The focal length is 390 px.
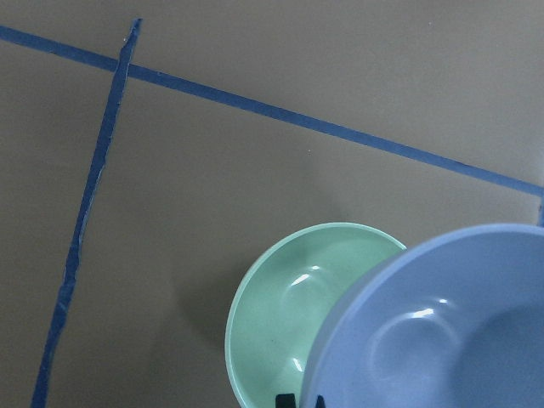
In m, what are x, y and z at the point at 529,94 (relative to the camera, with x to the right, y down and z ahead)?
(0.244, -0.105, 0.373)

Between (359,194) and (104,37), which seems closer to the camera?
(104,37)

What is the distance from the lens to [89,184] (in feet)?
0.952

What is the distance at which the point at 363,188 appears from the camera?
0.336 metres

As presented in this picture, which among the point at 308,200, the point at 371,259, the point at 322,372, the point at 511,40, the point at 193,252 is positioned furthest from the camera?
the point at 511,40

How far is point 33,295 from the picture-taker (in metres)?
0.282

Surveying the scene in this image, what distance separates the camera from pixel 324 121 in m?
0.329

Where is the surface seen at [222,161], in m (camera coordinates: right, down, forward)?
(-0.039, -0.035, 0.311)

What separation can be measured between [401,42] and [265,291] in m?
0.243

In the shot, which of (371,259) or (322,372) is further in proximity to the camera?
(371,259)

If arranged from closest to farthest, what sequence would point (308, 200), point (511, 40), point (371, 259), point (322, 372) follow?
point (322, 372), point (371, 259), point (308, 200), point (511, 40)

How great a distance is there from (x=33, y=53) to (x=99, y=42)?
46 millimetres

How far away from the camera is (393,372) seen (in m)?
0.202

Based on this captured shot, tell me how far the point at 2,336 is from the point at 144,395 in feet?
0.358

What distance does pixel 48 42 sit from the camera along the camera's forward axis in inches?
11.20

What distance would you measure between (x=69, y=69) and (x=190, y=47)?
0.090 m

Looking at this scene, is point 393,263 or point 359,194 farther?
point 359,194

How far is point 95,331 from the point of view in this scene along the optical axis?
290 mm

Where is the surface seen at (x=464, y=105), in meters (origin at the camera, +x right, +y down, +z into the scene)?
(0.175, -0.091, 0.358)

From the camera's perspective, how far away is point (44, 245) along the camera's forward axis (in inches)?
11.16

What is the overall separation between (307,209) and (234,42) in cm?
14.6

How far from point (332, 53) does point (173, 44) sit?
12.9 cm

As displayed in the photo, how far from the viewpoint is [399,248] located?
265 millimetres
